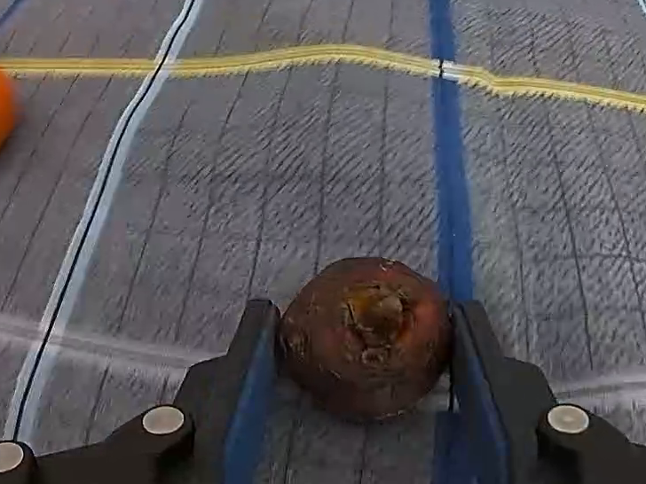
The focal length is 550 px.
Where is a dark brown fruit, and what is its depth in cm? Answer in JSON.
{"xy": [366, 349], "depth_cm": 10.4}
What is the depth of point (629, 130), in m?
0.170
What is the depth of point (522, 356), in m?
0.121
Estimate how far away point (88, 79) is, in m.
0.186
